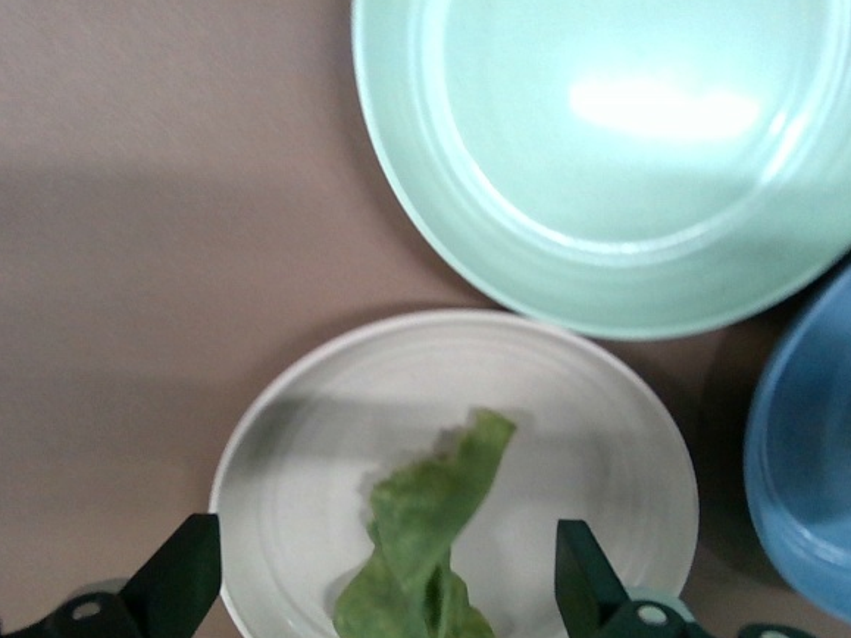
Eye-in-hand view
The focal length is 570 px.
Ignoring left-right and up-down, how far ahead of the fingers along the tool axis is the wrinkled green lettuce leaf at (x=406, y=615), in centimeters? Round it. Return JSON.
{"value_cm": 6}
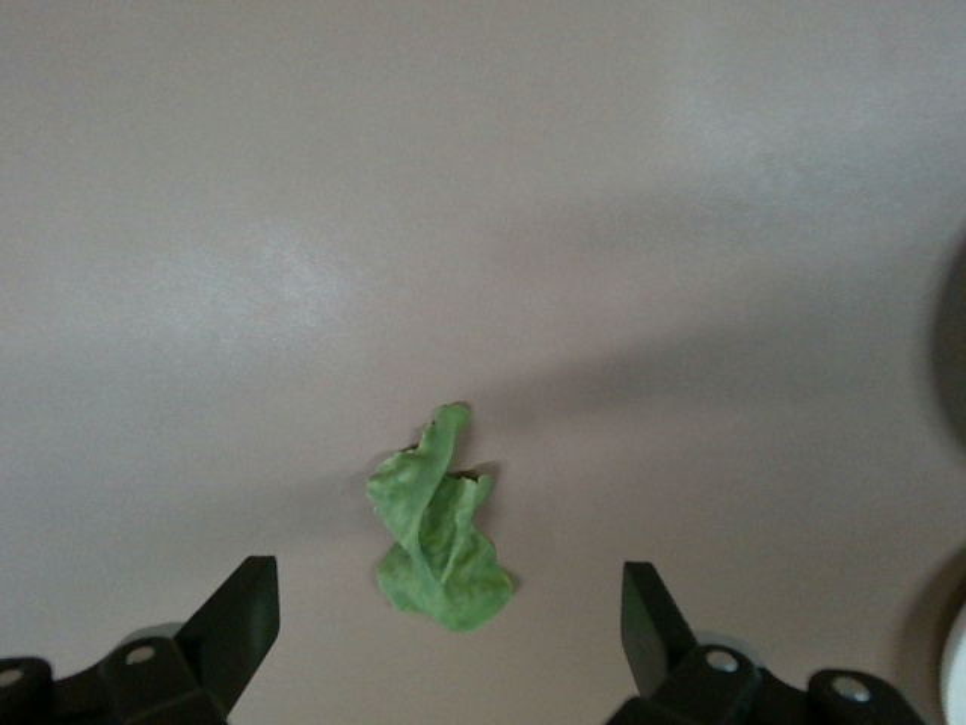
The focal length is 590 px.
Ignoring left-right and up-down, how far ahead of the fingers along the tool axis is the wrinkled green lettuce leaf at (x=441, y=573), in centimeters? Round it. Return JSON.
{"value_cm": 13}
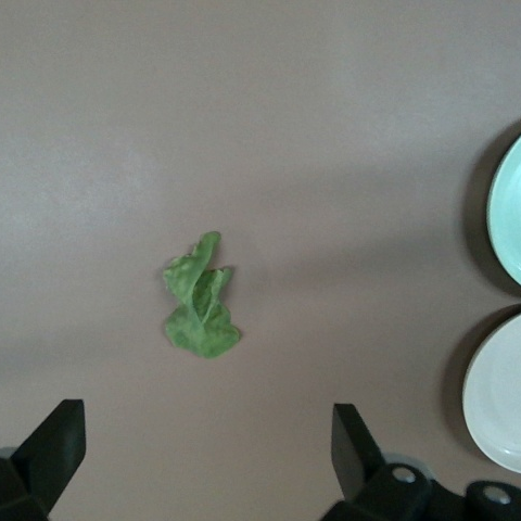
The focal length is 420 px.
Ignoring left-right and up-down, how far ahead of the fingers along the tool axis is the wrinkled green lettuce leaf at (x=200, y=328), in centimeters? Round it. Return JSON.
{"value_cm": 24}
